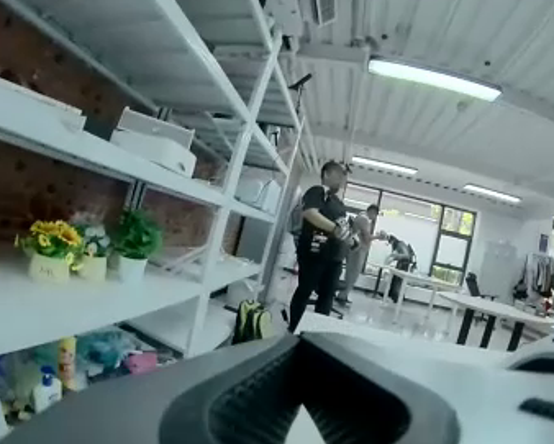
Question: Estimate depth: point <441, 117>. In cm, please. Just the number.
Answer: 271.2

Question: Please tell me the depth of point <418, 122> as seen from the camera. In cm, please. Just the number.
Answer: 304.7

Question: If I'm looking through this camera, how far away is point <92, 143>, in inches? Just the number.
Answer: 18.1

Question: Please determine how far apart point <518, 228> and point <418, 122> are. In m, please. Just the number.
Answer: 3.819

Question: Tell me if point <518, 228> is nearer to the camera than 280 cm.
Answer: No

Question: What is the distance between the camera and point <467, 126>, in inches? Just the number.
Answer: 105.3

